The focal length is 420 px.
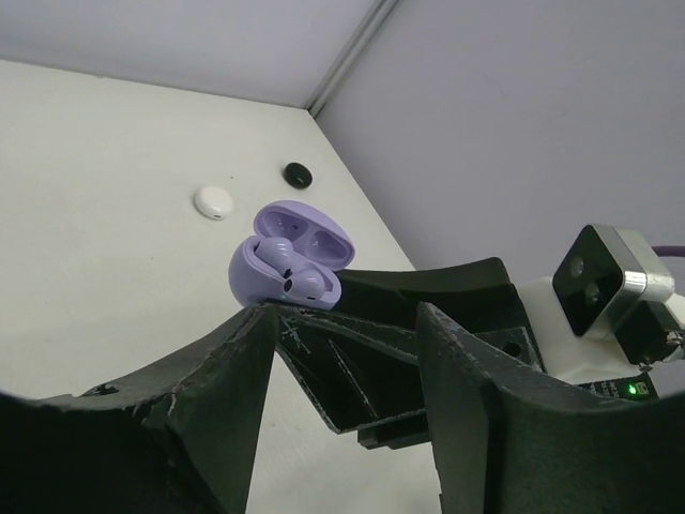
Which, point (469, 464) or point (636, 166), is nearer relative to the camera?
point (469, 464)

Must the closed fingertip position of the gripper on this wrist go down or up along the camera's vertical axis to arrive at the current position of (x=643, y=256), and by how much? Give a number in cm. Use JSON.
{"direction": "up", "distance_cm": 2.0}

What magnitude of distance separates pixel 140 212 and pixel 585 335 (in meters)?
0.459

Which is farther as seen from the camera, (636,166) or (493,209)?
(493,209)

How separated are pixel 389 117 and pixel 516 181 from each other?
0.888 ft

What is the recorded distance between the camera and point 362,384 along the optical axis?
0.193 meters

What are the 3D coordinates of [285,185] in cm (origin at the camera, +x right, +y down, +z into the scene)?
(-9.2, -12.0, 67.1)

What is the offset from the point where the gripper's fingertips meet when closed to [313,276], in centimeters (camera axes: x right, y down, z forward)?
(-1.3, -1.2, 2.6)

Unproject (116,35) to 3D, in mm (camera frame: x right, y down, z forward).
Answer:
(-306, -304, 559)

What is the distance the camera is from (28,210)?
1.326ft

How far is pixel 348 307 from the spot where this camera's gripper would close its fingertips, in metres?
0.061

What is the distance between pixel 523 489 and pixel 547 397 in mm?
15

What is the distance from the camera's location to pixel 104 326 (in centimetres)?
38.4

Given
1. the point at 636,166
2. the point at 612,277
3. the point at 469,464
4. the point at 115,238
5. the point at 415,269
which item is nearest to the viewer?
the point at 469,464

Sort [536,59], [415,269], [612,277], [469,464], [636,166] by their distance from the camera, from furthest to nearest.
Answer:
1. [415,269]
2. [536,59]
3. [636,166]
4. [612,277]
5. [469,464]

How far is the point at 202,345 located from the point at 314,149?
2.389 ft

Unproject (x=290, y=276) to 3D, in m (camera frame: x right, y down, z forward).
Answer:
(-0.021, 0.006, 0.173)

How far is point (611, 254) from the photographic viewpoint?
0.174m

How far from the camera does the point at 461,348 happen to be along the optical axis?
0.325 feet

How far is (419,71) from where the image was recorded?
0.742 metres

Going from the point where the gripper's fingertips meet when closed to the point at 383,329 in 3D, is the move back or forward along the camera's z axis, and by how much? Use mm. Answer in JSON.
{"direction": "forward", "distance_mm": 33}

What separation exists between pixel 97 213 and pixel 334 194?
39.1cm

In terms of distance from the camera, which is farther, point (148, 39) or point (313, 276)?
point (148, 39)

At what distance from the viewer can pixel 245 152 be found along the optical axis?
66.1 centimetres

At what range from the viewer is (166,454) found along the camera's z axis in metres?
0.065

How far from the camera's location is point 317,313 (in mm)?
179

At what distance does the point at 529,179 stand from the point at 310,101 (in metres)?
0.475
